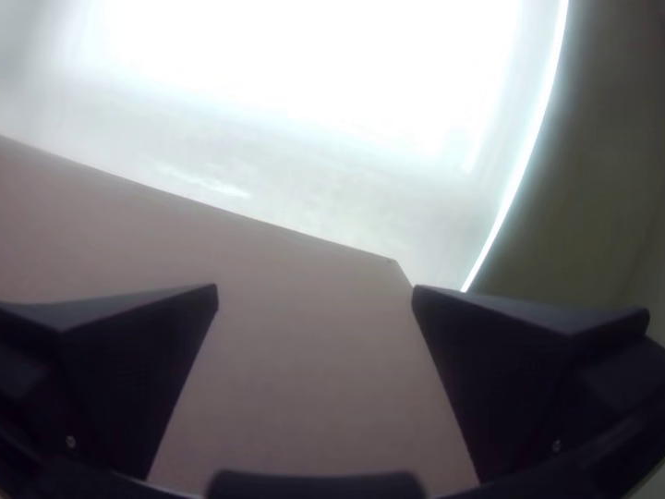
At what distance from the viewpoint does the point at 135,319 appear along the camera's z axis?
60 mm

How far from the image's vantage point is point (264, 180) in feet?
2.08

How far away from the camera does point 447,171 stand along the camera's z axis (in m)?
0.67

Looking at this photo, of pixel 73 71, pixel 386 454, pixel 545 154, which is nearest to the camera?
pixel 386 454

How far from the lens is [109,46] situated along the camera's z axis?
459 millimetres

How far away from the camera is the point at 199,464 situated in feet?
0.52

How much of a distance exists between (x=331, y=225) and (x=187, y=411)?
1.772ft

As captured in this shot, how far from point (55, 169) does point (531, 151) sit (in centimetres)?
105.7

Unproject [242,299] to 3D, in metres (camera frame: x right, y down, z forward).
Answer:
(-0.099, 0.057, 0.341)

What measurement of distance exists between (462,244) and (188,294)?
0.77m

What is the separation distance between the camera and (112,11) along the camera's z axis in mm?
422

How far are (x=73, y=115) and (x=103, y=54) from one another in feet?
0.54

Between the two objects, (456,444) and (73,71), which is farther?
(73,71)

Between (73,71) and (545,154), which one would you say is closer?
(73,71)

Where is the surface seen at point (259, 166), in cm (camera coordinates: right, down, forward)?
(-14.8, -16.8, 62.2)

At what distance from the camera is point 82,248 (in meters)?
0.28

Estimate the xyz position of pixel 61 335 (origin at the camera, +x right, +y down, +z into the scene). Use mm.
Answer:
(-45, 16, 37)

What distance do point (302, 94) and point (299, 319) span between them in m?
0.44

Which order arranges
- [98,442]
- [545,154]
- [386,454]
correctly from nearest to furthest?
[98,442] → [386,454] → [545,154]

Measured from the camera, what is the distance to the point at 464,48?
1.809 ft

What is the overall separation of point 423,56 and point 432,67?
31 mm

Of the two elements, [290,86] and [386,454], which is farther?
[290,86]

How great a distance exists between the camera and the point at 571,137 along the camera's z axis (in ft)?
1.91
